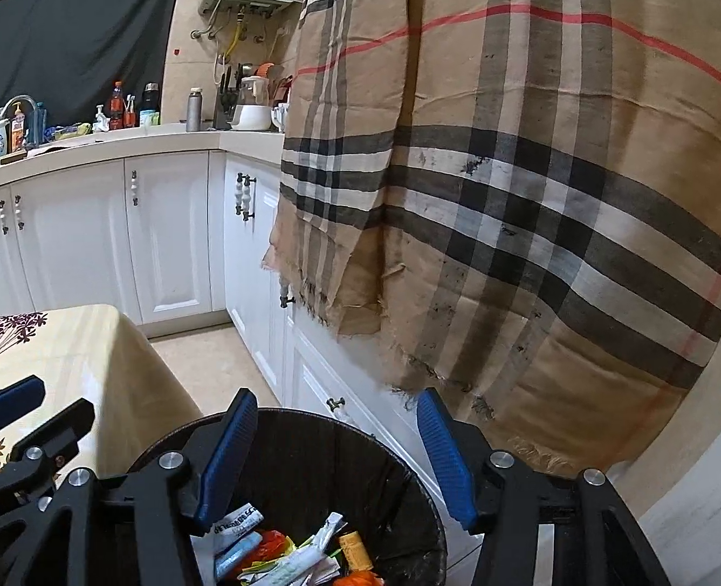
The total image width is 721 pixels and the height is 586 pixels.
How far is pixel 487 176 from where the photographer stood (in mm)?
215

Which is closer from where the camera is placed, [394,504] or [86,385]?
[86,385]

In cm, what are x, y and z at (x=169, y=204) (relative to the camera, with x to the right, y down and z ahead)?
(-63.7, -30.9, 96.0)

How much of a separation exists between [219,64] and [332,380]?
1.530m

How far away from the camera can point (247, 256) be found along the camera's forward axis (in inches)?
35.68

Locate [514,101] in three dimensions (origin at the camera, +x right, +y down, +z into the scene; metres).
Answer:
(0.107, -0.131, 0.183)

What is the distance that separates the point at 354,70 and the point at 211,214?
0.924 meters

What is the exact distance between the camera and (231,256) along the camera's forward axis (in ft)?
3.514

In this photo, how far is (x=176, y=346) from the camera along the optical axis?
111.7 centimetres

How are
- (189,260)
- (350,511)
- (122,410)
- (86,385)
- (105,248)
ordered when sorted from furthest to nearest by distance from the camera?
(189,260) → (105,248) → (350,511) → (122,410) → (86,385)

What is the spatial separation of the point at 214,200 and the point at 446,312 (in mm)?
1032

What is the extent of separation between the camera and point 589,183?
0.536ft

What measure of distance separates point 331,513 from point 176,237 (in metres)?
1.052

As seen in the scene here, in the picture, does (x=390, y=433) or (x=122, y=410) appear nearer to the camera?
(x=122, y=410)

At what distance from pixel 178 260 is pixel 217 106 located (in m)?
0.738

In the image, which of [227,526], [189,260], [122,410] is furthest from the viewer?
[189,260]

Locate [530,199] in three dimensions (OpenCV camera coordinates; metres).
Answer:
(0.114, -0.063, 0.197)

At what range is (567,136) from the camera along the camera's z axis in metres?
0.166

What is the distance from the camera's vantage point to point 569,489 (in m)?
0.063

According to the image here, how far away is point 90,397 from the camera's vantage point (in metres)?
0.184

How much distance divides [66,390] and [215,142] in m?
0.991

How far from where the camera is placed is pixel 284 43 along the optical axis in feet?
3.997
